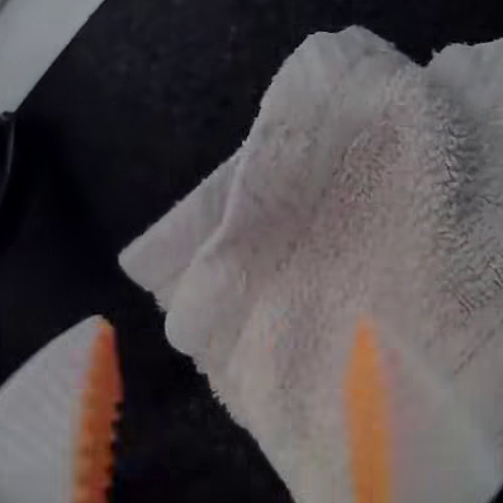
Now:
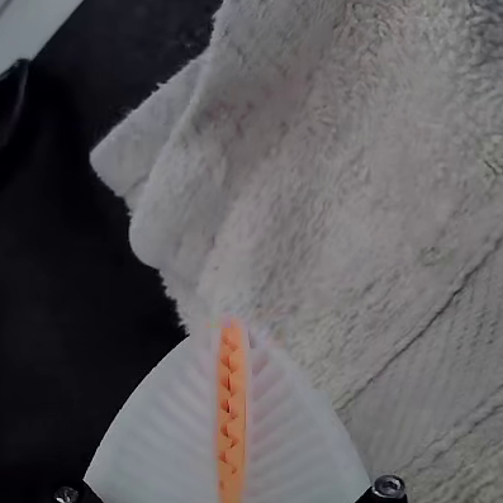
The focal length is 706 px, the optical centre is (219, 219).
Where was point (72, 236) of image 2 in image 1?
[83, 291]
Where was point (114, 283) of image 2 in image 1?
[130, 337]
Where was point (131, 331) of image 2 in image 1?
[152, 380]
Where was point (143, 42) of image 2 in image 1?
[129, 103]
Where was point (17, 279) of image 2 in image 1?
[31, 328]
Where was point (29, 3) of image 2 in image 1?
[1, 42]
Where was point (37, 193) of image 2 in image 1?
[40, 246]
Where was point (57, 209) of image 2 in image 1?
[64, 264]
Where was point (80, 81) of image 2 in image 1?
[69, 138]
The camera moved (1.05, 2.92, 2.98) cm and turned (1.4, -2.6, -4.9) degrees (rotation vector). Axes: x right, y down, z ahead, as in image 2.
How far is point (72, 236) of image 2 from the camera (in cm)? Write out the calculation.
Match in image 1: (83, 291)
Lens distortion: small
Corrected for the turn = (83, 291) rotated by (-1.4, 2.6, 4.9) degrees = (109, 297)
Disparity in y = 297 − 236 = 61 px
Pixels from centre = 297 − 219 = 78 px
Depth = (focal length × move down − pixels from centre × move ahead) ÷ disparity = (706 × 2.92 − 78 × 2.98) ÷ 61 = (2061.52 − 232.44) ÷ 61 = 1829.08 ÷ 61 = 30.0 cm
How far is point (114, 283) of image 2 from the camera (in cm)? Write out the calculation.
Match in image 1: (130, 337)
Lens distortion: small
Corrected for the turn = (130, 337) rotated by (-1.4, 2.6, 4.9) degrees = (152, 347)
Disparity in y = 347 − 283 = 64 px
Pixels from centre = 347 − 219 = 128 px
Depth = (focal length × move down − pixels from centre × move ahead) ÷ disparity = (706 × 2.92 − 128 × 2.98) ÷ 64 = (2061.52 − 381.44) ÷ 64 = 1680.08 ÷ 64 = 26.3 cm
